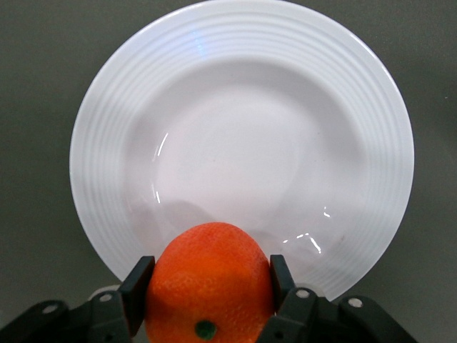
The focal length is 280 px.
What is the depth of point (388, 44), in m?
0.187
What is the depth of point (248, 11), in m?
0.150
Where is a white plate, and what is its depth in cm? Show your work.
Location: (246, 113)
Endpoints: (74, 128), (413, 160)
Span in pixels = √((413 - 74)² + (160 - 128)²) = 341 px
Physical span ≈ 21.2 cm
Depth = focal length × physical span / span in pixels = 280 × 21.2 / 341 = 17.4 cm
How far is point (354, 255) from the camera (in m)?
0.201
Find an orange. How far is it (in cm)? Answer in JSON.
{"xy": [210, 293], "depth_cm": 12.4}
